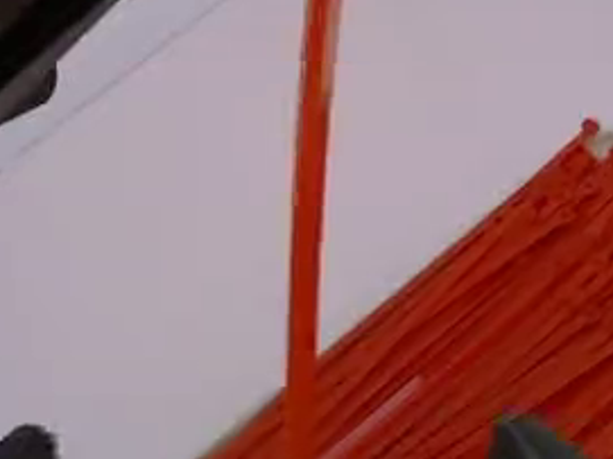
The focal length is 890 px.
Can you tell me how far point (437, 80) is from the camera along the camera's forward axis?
0.623 metres

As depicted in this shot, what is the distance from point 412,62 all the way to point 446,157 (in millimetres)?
111

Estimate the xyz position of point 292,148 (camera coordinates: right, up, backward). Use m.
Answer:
(-0.010, 0.059, -0.636)

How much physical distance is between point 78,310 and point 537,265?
31.1 centimetres

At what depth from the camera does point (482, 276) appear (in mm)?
482

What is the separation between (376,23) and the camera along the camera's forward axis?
2.285 ft

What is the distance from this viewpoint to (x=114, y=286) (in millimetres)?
613

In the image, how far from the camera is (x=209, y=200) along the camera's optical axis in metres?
0.634

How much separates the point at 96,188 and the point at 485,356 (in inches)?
14.34

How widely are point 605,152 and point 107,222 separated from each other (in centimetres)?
35.5

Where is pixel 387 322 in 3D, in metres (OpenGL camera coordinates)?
(0.044, -0.049, -0.490)

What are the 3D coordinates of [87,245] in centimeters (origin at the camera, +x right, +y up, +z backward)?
(-16.3, -1.1, -65.5)

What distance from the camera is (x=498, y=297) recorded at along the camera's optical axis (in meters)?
0.475

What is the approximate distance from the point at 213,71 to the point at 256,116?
0.300 feet

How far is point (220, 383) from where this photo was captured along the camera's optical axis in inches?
20.49

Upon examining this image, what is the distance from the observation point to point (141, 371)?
0.551 meters

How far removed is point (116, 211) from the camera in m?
0.669

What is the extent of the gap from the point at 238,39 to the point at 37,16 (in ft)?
2.332
